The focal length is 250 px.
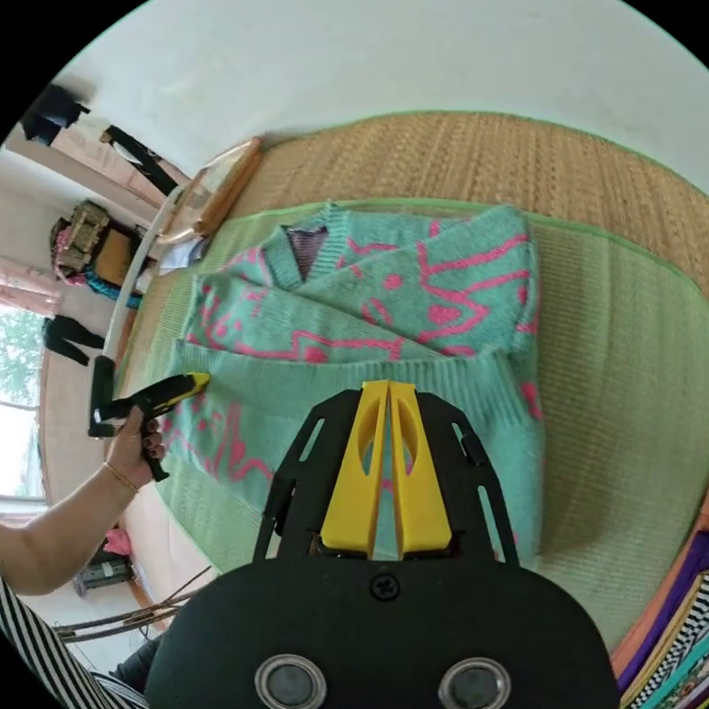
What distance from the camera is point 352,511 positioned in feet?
0.200

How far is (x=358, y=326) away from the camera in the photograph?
0.295m

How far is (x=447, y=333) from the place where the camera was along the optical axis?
0.253 metres

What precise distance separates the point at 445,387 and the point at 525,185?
1.039 feet

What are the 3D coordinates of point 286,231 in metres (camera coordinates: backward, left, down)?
(-0.424, 0.123, -0.217)

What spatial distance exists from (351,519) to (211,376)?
1.287 ft

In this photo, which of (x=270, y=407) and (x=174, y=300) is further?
(x=174, y=300)

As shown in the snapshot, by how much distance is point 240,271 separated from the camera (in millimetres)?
460

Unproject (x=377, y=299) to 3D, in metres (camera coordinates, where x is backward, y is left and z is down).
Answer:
(-0.301, -0.026, -0.066)

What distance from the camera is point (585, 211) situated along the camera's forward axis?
220mm

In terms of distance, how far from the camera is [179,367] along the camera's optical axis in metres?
0.412

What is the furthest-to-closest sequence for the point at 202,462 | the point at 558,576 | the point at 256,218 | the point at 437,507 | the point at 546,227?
1. the point at 256,218
2. the point at 202,462
3. the point at 546,227
4. the point at 558,576
5. the point at 437,507

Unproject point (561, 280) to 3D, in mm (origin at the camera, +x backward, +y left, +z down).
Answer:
(-223, -228, -94)

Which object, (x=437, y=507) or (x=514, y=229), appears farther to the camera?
(x=514, y=229)

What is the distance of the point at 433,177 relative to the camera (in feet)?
1.098

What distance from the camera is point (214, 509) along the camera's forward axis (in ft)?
1.222

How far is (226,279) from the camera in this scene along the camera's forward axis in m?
0.465

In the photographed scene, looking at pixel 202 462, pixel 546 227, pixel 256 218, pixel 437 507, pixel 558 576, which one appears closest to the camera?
pixel 437 507

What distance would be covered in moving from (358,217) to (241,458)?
1.219ft

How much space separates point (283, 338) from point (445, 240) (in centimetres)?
23.5

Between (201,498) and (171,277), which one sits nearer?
(201,498)

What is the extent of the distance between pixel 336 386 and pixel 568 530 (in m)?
0.297

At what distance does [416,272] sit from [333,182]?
0.297 meters
